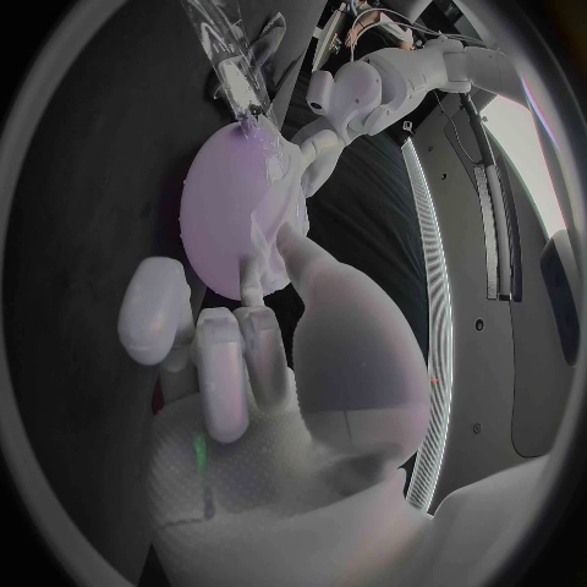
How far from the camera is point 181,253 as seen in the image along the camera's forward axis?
0.652ft

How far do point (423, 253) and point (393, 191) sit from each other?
569 millimetres

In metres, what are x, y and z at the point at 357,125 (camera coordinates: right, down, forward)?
(0.118, -0.231, 0.214)

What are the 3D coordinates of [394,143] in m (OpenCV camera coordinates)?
(1.470, -1.664, 1.661)

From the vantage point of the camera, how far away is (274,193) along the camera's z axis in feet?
0.41

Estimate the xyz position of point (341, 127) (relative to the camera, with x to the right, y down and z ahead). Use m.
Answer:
(0.083, -0.207, 0.201)

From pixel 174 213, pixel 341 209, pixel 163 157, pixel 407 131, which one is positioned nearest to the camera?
pixel 163 157

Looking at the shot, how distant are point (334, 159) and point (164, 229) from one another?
26.3 cm

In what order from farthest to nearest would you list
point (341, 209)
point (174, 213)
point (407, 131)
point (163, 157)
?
point (407, 131)
point (341, 209)
point (174, 213)
point (163, 157)

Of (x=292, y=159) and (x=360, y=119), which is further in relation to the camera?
(x=360, y=119)

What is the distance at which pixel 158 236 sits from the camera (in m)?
0.14

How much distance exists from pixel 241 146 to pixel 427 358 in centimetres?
155.3

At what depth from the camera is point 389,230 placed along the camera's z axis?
1122mm

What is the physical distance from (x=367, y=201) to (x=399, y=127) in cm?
172.7

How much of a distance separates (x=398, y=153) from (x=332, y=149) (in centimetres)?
236.2

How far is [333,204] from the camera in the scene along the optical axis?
37.87 inches

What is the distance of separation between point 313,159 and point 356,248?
852 millimetres

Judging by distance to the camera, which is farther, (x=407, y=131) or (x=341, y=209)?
(x=407, y=131)

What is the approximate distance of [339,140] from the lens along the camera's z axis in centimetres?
21.9

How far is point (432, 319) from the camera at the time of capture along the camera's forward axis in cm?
107.7

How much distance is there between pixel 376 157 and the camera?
4.376 ft

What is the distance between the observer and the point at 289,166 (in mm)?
133

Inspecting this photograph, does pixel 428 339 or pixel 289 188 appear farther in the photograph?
pixel 428 339
